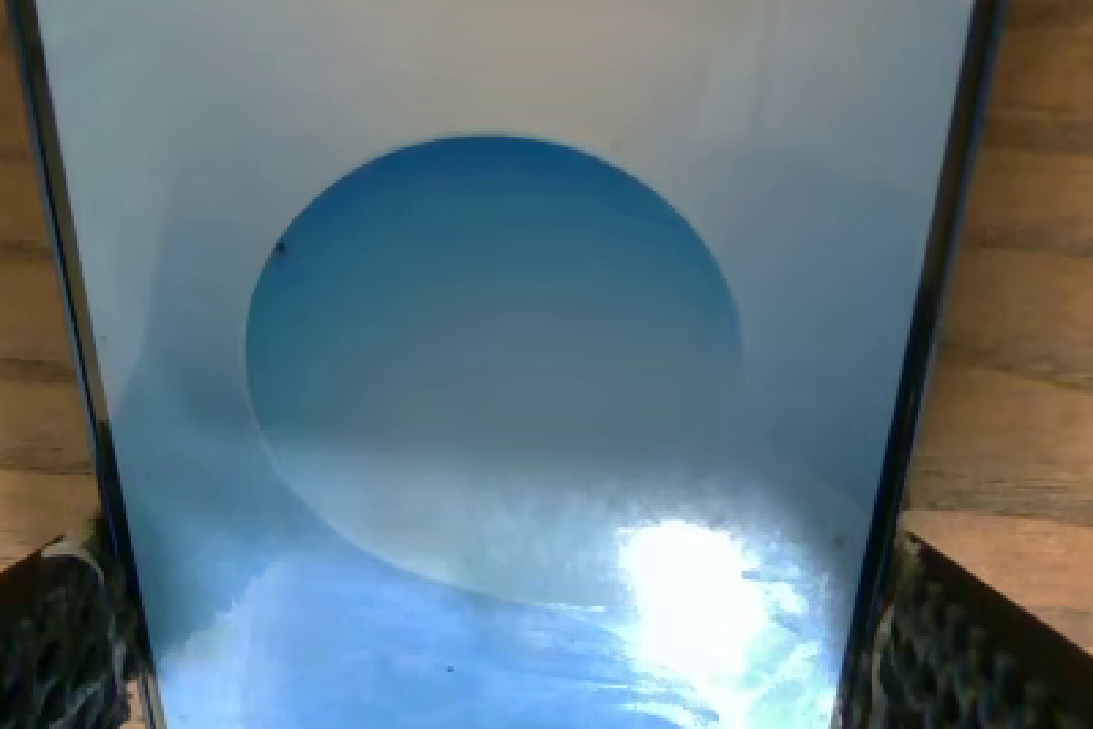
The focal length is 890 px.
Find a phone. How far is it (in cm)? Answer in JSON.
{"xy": [509, 47], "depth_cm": 7.0}
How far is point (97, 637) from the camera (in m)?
0.090
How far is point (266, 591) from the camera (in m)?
0.091
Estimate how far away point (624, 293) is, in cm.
7.8
